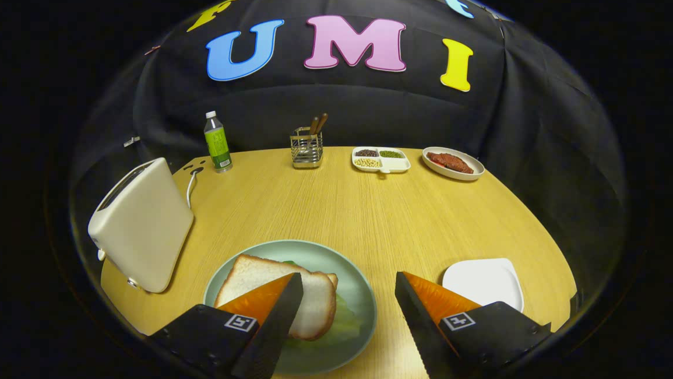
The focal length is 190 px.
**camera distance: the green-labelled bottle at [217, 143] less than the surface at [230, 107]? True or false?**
true

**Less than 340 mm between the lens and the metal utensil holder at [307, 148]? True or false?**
false

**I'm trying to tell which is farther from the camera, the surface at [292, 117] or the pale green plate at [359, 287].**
The surface at [292, 117].

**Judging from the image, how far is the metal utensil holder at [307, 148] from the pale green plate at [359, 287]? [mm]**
Roughly 391 mm.

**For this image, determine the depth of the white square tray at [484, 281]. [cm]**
Maybe 17.6 cm.

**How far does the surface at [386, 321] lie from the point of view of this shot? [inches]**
It's roughly 6.1 in from the lens.

